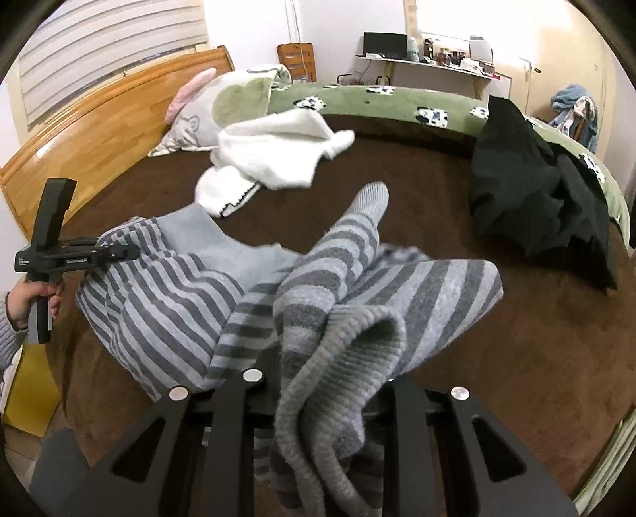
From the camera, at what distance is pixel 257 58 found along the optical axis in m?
1.30

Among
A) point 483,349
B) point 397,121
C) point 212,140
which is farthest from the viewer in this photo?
point 212,140

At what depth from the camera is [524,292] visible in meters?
0.27

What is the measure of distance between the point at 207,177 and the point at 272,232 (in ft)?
0.88

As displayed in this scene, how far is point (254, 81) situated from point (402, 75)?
1.44 metres

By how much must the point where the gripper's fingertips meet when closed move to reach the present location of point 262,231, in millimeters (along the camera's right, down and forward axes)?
(-94, -94, 282)

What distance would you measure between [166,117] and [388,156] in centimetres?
99.3

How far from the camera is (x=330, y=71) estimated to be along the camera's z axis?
172.9 centimetres

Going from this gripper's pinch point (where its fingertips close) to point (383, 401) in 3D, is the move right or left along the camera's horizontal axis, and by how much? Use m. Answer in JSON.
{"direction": "right", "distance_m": 0.021}

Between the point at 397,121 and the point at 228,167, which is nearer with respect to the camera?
the point at 228,167

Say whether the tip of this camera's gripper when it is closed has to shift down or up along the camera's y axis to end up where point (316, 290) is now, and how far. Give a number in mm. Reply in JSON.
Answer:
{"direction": "up", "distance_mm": 27}

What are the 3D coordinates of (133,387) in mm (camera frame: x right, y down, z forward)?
(-240, 160, 223)

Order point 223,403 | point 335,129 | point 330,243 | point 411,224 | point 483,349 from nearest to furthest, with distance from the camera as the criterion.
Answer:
point 223,403 < point 330,243 < point 483,349 < point 411,224 < point 335,129

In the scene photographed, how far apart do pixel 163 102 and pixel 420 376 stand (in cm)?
144.0

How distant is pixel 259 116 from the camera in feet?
2.29

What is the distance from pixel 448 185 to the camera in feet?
1.49

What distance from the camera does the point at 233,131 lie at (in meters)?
0.52

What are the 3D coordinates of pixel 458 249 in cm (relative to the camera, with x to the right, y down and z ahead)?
(22.0, -2.4, 33.4)

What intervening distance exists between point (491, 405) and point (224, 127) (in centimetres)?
96.8

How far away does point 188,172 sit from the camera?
644 mm

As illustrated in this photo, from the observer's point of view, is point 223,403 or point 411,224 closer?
point 223,403

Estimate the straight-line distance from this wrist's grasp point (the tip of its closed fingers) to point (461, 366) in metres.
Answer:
0.20

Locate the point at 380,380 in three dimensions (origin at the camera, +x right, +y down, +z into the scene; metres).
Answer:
(0.019, 0.035, 0.067)

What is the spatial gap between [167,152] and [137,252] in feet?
2.94

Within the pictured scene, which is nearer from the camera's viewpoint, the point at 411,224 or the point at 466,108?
the point at 411,224

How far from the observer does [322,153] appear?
537mm

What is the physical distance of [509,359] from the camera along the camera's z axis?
20.8 centimetres
